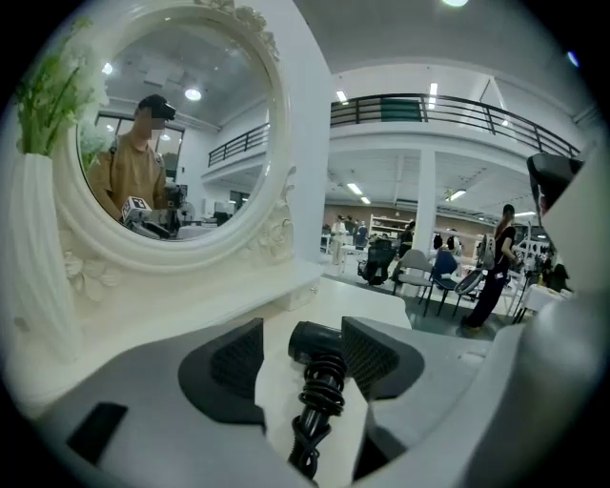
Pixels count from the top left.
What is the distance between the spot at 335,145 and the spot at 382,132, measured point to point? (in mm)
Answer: 921
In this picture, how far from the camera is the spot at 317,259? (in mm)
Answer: 815
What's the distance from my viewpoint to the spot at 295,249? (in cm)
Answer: 55.8
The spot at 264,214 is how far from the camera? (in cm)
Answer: 37.7
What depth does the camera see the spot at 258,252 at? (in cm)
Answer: 38.4
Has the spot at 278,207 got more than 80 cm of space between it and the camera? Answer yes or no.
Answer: no
